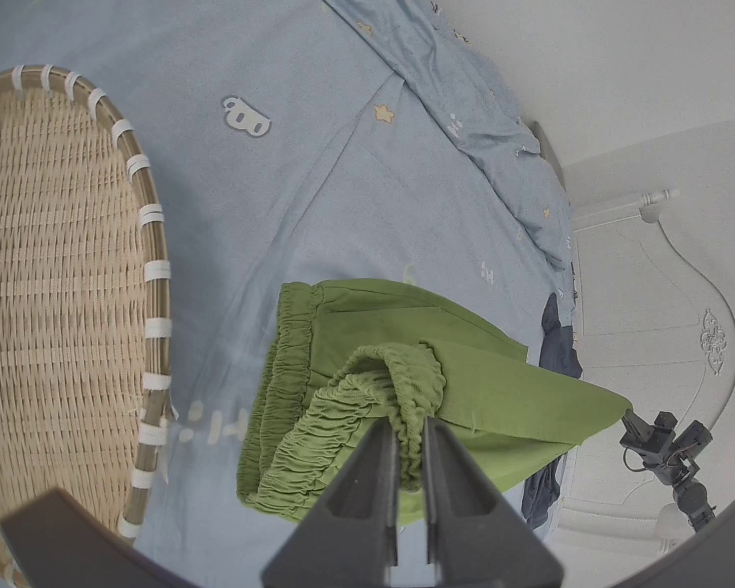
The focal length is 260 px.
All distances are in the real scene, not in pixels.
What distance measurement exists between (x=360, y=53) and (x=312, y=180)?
10.13 inches

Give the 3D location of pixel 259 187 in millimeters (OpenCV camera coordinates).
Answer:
(-94, -88, 203)

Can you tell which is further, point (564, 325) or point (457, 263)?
point (564, 325)

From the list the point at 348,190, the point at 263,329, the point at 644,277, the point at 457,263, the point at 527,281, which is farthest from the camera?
the point at 644,277

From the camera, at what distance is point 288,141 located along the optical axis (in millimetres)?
221

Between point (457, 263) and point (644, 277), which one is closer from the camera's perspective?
point (457, 263)

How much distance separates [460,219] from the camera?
1.256 feet

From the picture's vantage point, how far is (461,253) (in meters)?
0.37

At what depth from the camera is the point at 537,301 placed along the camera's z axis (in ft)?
1.85

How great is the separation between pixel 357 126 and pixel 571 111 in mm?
1505

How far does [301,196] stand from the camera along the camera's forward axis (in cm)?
22.6

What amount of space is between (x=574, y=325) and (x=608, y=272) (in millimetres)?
293

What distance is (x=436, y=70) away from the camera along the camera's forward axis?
0.35 m

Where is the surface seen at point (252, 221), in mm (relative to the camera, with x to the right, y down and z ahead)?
(-94, -57, 197)

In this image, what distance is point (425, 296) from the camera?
0.28 m

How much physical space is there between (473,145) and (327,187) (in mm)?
351

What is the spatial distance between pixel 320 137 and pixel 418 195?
0.15 m

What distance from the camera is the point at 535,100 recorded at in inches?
38.28

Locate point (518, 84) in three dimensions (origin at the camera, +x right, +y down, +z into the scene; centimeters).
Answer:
(74.6, -110.3, 93.8)

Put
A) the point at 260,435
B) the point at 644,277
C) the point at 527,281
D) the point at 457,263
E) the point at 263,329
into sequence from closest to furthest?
the point at 260,435, the point at 263,329, the point at 457,263, the point at 527,281, the point at 644,277

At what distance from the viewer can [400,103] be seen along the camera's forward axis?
33.3cm

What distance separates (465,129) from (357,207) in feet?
1.05

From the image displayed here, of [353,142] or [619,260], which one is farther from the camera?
[619,260]
